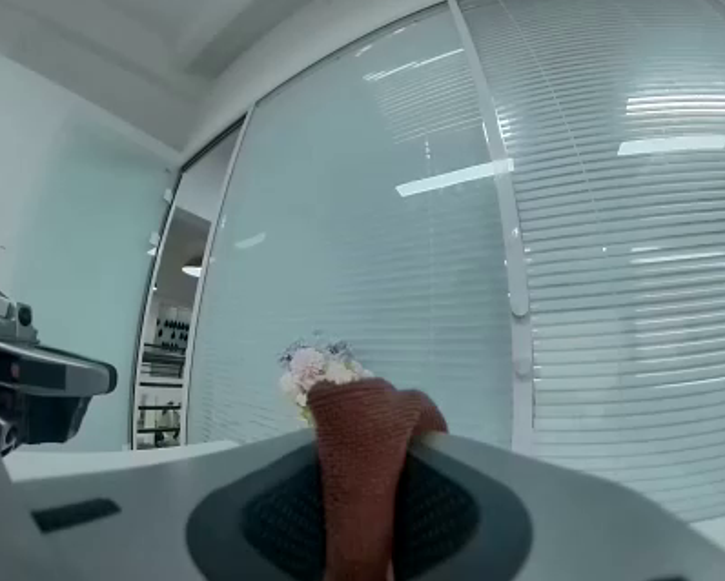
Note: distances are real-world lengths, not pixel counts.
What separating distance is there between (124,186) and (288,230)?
1.58m

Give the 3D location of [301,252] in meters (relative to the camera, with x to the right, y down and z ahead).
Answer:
(-0.176, -0.110, 0.777)

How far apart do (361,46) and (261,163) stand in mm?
650

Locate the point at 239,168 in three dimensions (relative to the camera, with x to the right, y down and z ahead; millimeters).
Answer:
(-570, -562, 1148)

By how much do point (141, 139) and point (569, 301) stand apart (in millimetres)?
2512

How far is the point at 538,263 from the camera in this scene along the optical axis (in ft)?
1.42

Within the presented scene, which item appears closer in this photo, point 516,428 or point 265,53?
point 516,428

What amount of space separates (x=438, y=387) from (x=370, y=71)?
1.03 metres

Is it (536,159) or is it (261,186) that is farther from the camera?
(261,186)

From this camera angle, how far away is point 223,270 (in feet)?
3.27

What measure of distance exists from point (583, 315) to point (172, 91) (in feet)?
9.66

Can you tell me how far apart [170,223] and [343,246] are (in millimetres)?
1746

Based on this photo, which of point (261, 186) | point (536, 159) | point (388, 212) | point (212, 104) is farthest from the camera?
point (212, 104)

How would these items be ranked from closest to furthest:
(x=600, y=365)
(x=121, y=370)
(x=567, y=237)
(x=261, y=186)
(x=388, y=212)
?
(x=600, y=365) < (x=567, y=237) < (x=388, y=212) < (x=261, y=186) < (x=121, y=370)

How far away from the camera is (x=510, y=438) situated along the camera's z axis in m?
0.40

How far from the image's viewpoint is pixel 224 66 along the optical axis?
193.0 centimetres

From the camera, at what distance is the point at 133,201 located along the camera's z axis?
4.947 feet

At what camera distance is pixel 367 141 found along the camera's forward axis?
29.27 inches

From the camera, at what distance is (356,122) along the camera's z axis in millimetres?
793

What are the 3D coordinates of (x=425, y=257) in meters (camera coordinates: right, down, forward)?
(0.132, -0.069, 0.565)

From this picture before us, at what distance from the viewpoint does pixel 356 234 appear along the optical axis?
683 mm

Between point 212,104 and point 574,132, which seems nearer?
point 574,132

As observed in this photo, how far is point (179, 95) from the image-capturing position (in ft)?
5.91
